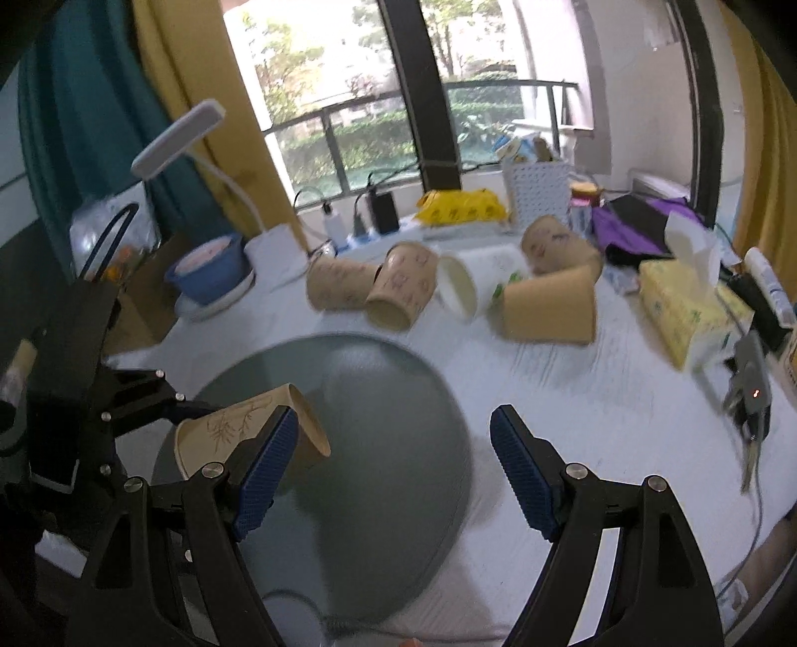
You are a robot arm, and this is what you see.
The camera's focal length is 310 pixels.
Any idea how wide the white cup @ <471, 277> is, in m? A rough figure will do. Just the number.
0.06
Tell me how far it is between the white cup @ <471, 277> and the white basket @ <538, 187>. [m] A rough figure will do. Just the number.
0.24
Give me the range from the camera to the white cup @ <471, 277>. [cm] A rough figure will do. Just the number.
27
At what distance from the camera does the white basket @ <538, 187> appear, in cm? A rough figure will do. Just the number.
38
